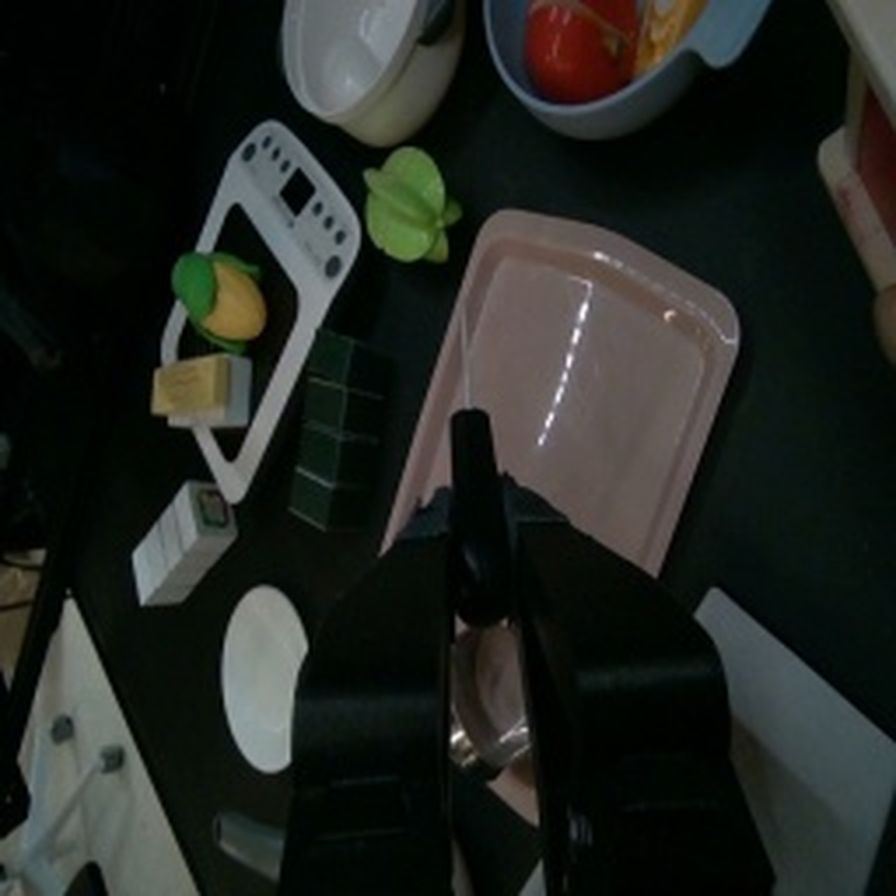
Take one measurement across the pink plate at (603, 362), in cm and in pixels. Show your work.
Actual span ≈ 15.3 cm
Edge pixels: (437, 372), (697, 454)
Span in pixels = √((697 - 437)² + (454 - 372)²) = 273 px
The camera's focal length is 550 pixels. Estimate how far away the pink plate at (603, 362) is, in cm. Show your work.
Depth = focal length × actual span / span in pixels = 550 × 15.3 / 273 = 30.8 cm
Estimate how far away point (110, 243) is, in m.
0.494
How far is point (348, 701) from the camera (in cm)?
7.2
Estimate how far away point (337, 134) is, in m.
0.412
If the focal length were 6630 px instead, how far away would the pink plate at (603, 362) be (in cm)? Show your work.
Depth = focal length × actual span / span in pixels = 6630 × 15.3 / 273 = 371.6 cm
